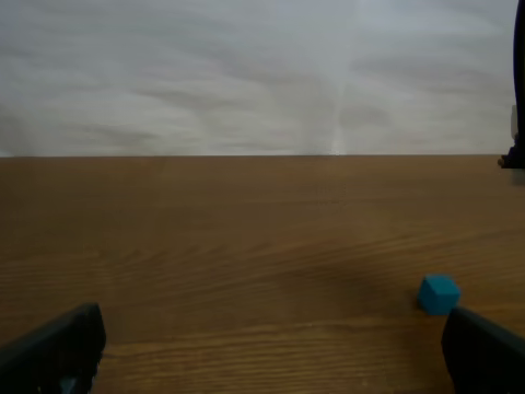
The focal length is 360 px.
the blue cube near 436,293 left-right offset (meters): right by 0.14
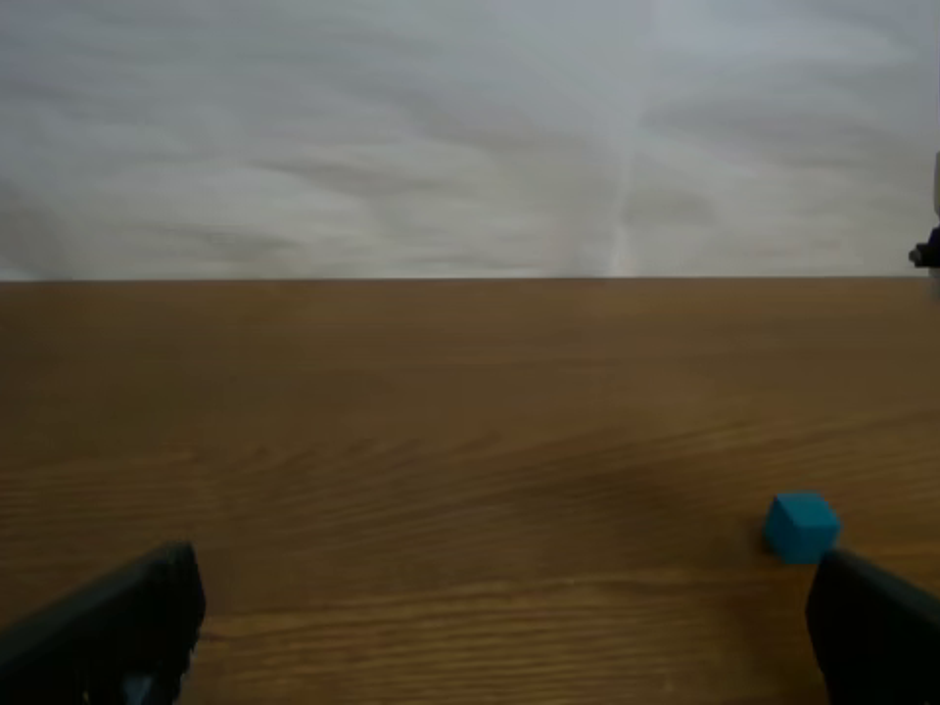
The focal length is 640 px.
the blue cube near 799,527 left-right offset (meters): right by 0.15
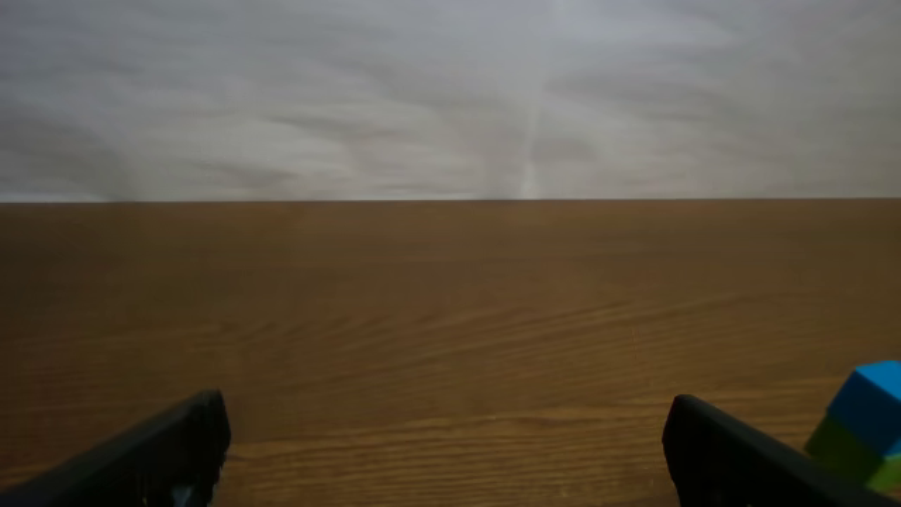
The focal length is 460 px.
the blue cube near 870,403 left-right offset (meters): right by 0.20
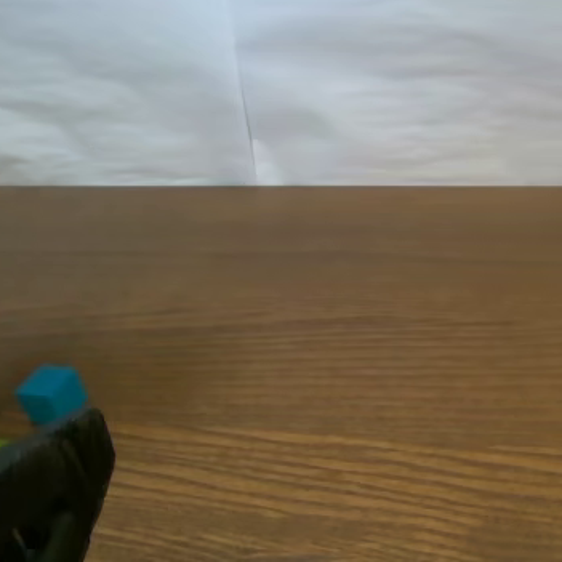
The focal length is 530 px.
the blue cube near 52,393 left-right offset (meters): left by 0.20
